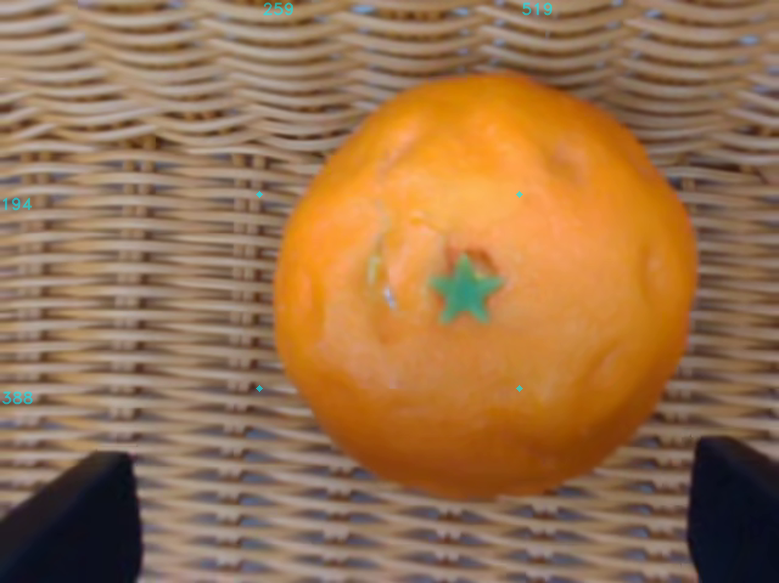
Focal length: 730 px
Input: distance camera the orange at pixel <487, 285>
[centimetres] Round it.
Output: 11 cm.
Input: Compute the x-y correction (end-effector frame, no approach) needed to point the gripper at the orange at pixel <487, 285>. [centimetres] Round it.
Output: Right 1 cm / up 3 cm.
